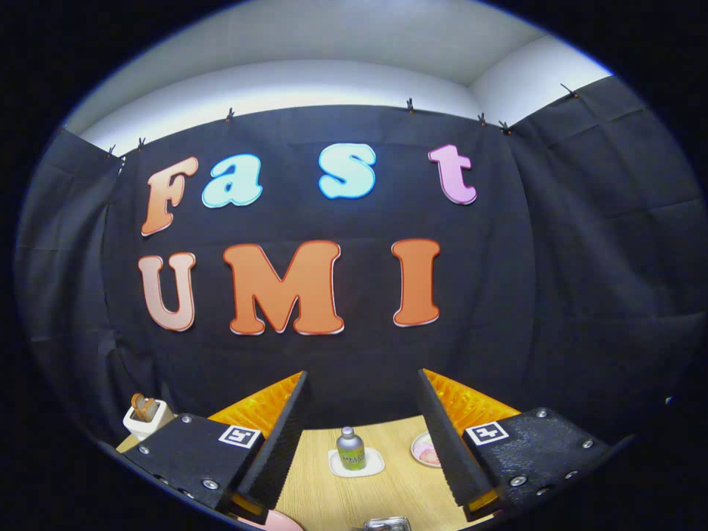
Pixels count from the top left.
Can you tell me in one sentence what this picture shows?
A fisheye view past two dark gripper jaws shows a light wooden table with a few small items on it, in front of a black curtain decorated with big colorful letters.
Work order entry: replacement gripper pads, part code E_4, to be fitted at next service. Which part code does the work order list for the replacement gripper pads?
E_4
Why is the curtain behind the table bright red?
It isn't red; the curtain is black.
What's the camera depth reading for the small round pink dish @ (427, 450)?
416 millimeters
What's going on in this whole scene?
A two-jawed gripper with orange inner parts and black-and-white square markers reaches out over a light wood table. A bottle with a green label sits on a small white dish between the jaws, with other small items nearby. Black cloth hangs around the space, and pale walls and a ceiling show above it.
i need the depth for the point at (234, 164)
726 millimeters
